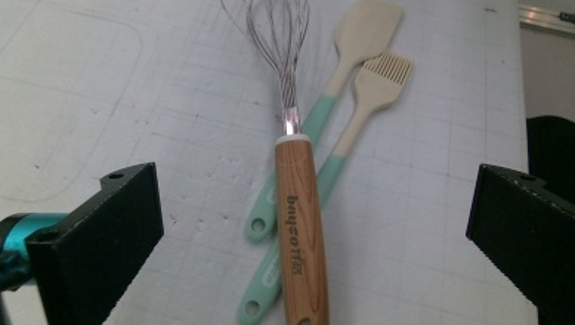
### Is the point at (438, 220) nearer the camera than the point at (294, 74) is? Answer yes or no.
yes

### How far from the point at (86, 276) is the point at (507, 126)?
24.9 cm

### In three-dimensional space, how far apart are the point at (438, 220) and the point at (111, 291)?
17.7 cm

